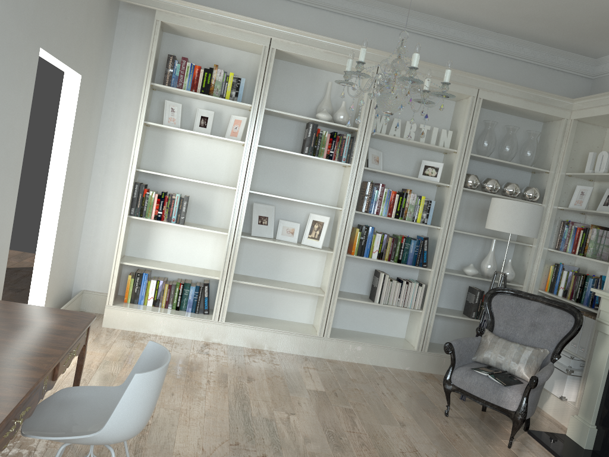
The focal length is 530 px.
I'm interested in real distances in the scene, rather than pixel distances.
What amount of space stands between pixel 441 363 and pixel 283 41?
10.9 ft

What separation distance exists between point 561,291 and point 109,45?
15.1 feet

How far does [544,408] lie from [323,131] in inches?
123

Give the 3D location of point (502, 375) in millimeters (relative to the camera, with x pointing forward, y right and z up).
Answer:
(3888, 1462, -1085)

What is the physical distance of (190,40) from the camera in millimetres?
4768

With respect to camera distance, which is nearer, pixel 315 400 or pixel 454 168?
pixel 315 400

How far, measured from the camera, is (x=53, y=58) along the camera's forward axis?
3301 mm

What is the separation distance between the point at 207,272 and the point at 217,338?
0.60 m

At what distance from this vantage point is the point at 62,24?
3.30 meters

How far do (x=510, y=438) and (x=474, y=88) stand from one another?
117 inches

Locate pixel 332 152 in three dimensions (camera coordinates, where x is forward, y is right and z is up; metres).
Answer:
(4.75, 0.25, 0.68)

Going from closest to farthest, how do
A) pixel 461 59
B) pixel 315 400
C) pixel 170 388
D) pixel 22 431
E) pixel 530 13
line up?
pixel 22 431 → pixel 170 388 → pixel 315 400 → pixel 530 13 → pixel 461 59

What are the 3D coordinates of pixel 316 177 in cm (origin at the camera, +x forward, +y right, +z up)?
(508, 11, 50)

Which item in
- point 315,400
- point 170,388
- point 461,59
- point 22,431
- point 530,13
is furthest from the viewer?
point 461,59

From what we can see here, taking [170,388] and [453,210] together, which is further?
[453,210]

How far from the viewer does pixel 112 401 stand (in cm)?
232

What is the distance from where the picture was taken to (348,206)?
4.76 m

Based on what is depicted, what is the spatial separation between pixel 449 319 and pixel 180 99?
3.44 meters

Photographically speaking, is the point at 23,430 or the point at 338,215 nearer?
the point at 23,430

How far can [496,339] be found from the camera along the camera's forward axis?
13.6ft

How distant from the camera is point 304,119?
15.5 ft

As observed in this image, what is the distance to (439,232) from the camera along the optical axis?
4976 millimetres

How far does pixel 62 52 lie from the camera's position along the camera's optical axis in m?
3.39
